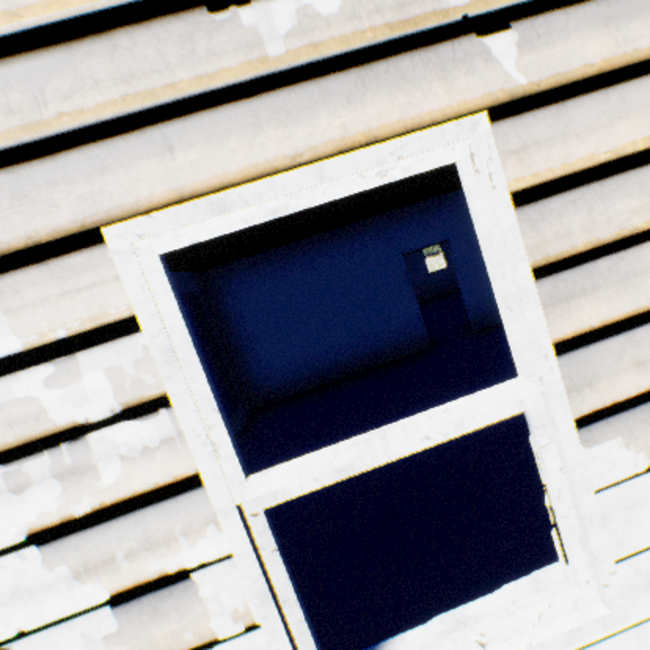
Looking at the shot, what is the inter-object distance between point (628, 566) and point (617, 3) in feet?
5.43

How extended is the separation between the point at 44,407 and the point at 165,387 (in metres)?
0.30

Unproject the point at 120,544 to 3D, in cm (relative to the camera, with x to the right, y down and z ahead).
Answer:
(-54, 59, 142)

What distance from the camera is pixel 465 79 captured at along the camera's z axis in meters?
1.32

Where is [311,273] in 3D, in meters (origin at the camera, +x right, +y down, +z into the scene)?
(-0.23, -1.13, 11.31)

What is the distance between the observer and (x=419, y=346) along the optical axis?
11459mm

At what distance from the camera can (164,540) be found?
1423mm

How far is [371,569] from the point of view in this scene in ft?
12.9

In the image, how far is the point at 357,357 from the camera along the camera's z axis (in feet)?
37.7

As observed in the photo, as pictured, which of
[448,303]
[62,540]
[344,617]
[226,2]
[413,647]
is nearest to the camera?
[226,2]

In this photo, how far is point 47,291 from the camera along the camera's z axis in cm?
136

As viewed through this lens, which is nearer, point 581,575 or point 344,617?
point 581,575

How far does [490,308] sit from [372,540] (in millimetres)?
8226

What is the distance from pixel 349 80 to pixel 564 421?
3.68ft

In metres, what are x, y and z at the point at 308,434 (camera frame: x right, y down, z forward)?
(-0.22, 1.76, 8.15)

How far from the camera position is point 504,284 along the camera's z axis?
136 cm

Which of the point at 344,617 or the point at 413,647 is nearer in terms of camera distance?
the point at 413,647

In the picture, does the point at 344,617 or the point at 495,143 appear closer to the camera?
the point at 495,143

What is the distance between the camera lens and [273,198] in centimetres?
133

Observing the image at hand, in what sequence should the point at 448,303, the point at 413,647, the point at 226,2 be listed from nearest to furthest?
the point at 226,2, the point at 413,647, the point at 448,303

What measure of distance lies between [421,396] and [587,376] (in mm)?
6652

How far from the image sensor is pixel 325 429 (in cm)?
805

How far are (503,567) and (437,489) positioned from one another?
1.45 meters
